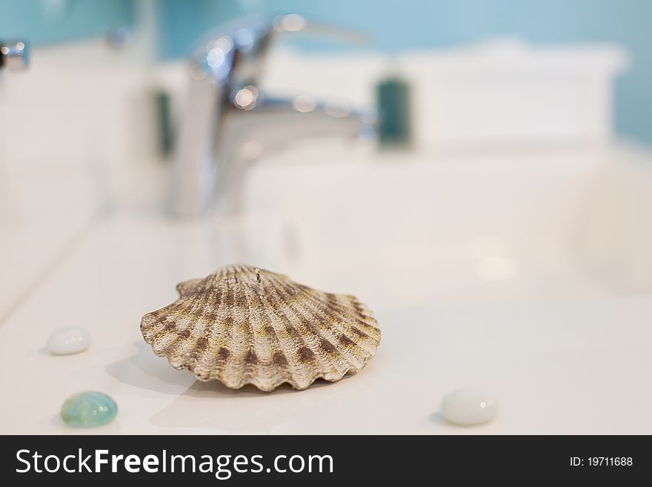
Roughly how long would you say the white glass pebble near [468, 407] is? Round it. Use a full sentence.
Answer: Along its longest axis, the white glass pebble near [468, 407] measures 0.02 meters.
Grasp planning: width of the teal cylindrical object near [394, 112]? Round it. Tell me briefly.
Answer: The teal cylindrical object near [394, 112] is roughly 0.03 meters across.
Which is farther from the spot the photo was taken from, the scallop shell or the teal cylindrical object near [394, 112]? Use a full sentence.
Answer: Given the scallop shell and the teal cylindrical object near [394, 112], the farther one from the lens is the teal cylindrical object.
Guess how far the blue-green glass pebble near [89, 409] is from the lens. Round it. Use a full sentence.
Answer: The blue-green glass pebble near [89, 409] is at a depth of 0.44 meters.
Held next to each other, which is bigger, the blue-green glass pebble near [89, 409] or the teal cylindrical object near [394, 112]? Use a full sentence.
Answer: Taking the blue-green glass pebble near [89, 409] and the teal cylindrical object near [394, 112] at their real sizes, the bigger is the teal cylindrical object.
